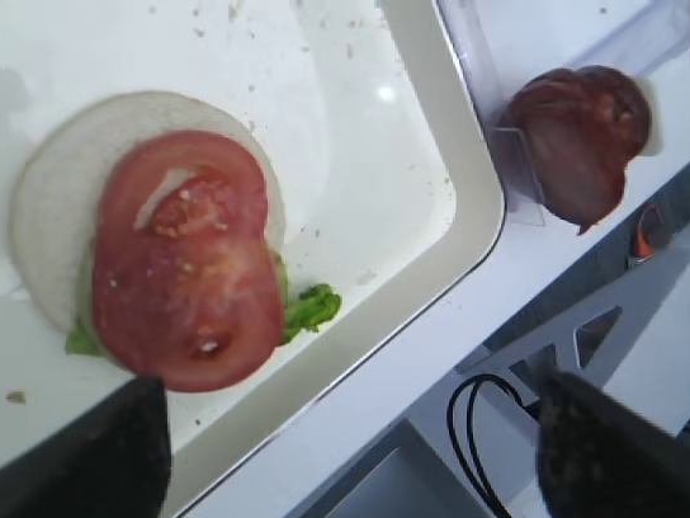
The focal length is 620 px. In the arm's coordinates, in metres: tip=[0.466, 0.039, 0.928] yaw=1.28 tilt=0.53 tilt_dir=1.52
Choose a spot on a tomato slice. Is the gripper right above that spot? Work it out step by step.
Tomato slice: pixel (184, 259)
Where the gripper would land: (190, 286)
Offset right in the picture ≈ -0.001 m
Offset up in the picture ≈ 0.009 m
Picture right, in the arm's axes = (cos(yaw), sin(yaw)) = (cos(1.28), sin(1.28)) = (0.287, 0.958)
Picture up, in the arm's axes = (-sin(yaw), cos(yaw)) = (-0.958, 0.287)
Move = offset right × picture right + offset up × picture up = -0.001 × (0.287, 0.958) + 0.009 × (-0.958, 0.287) = (-0.009, 0.002) m
Goal = tip + move = (0.466, 0.039) + (-0.009, 0.002) = (0.457, 0.041) m
Distance to move = √((-0.009)² + 0.002²) = 0.009 m
Lined up (within 0.02 m)? 0.009 < 0.02, so yes
